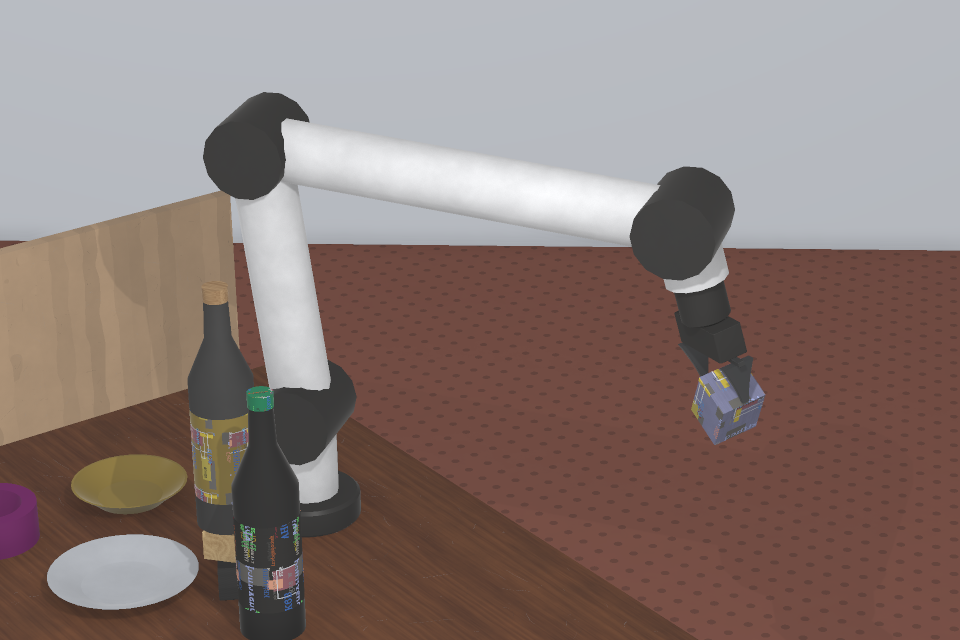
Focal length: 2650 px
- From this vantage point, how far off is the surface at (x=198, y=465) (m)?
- 3.08 meters
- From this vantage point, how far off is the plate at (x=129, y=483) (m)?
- 3.38 meters
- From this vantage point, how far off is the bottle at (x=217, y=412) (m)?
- 3.03 meters
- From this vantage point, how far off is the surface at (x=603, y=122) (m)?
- 5.65 meters
